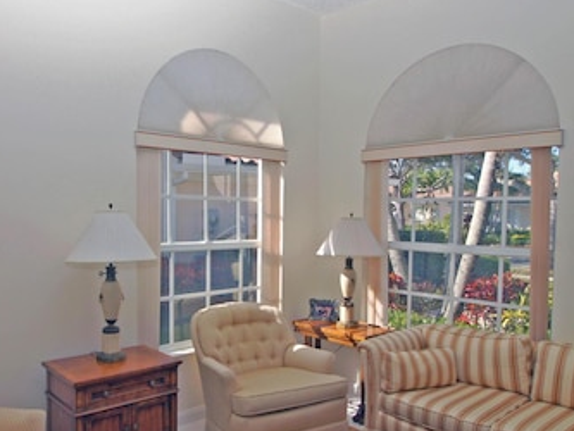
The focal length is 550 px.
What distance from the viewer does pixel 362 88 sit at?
4805 mm

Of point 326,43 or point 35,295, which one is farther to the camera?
point 326,43

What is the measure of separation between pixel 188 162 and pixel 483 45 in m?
2.25

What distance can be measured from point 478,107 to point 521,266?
1.16 m

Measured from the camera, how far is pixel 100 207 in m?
3.51

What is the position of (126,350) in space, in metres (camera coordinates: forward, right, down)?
(3.45, -1.05, 0.88)

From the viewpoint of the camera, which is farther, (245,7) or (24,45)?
(245,7)

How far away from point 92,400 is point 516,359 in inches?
103

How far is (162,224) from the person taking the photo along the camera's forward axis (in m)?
3.99

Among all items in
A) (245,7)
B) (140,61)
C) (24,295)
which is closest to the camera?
(24,295)

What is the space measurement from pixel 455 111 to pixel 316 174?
1319 millimetres

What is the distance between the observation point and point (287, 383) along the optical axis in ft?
11.6

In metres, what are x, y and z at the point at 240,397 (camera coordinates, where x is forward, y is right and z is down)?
(3.28, -0.29, 1.11)

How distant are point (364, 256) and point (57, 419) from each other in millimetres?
2417

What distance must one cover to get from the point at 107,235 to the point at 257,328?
142 cm

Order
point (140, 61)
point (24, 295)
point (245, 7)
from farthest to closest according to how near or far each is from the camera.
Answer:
point (245, 7)
point (140, 61)
point (24, 295)

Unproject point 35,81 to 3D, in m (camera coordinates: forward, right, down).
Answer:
(3.20, -1.50, -0.79)

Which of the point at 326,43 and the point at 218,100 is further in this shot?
the point at 326,43

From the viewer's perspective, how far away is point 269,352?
13.1 ft

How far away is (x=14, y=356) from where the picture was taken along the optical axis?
306 cm

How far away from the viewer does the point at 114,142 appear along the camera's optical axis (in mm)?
3587

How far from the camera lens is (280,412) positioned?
133 inches

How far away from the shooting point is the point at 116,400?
2.95 metres
